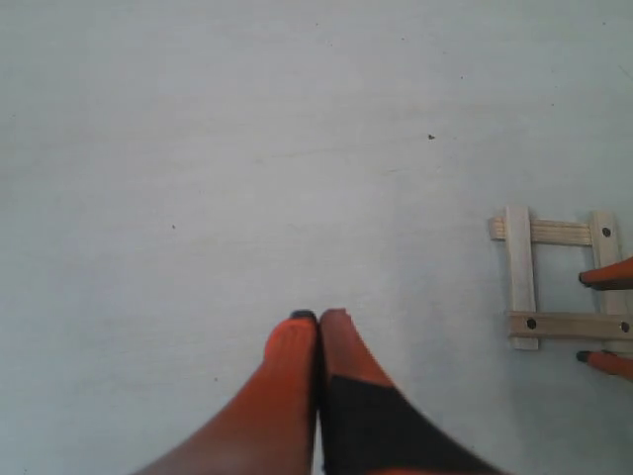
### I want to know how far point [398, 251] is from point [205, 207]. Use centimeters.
15.0 cm.

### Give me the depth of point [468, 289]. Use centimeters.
37.3 cm.

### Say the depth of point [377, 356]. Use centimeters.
34.2 cm.

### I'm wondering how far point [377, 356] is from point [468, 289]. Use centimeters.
9.0 cm.

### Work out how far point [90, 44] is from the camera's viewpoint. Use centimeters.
39.6 cm.

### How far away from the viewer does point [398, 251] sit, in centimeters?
37.5 cm.

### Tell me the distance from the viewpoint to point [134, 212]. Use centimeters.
35.0 cm.

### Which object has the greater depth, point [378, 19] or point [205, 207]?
Point [378, 19].

